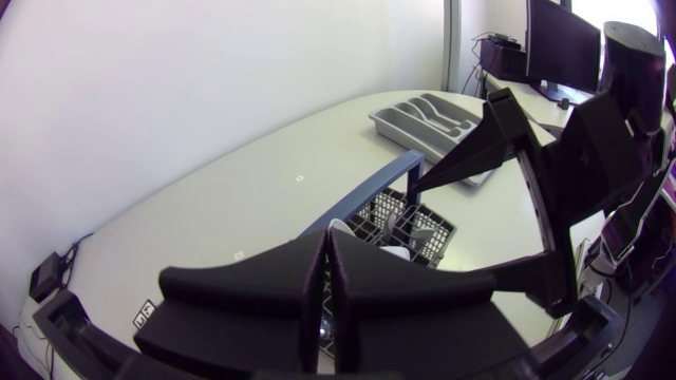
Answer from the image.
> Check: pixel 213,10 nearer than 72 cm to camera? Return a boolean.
True
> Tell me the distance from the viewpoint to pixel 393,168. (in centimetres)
Roughly 22.6 cm.
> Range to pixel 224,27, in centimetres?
Roughly 52.8 cm.
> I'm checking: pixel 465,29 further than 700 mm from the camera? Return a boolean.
True
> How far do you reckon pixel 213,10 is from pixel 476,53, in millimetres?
Roughly 1590 mm.
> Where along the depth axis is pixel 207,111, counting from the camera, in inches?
Roughly 24.2 in.
